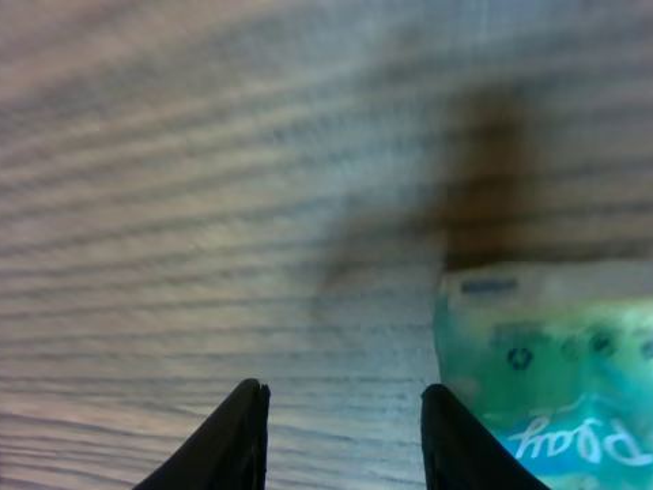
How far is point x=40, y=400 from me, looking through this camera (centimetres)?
16.0 centimetres or so.

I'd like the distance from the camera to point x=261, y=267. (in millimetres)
That's 123 millimetres.

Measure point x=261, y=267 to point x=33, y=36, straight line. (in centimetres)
Straight line: 8.5 centimetres.

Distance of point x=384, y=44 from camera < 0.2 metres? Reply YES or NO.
YES.

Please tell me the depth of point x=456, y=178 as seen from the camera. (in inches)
I'd say 4.0 inches.

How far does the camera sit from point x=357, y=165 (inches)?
4.2 inches from the camera.

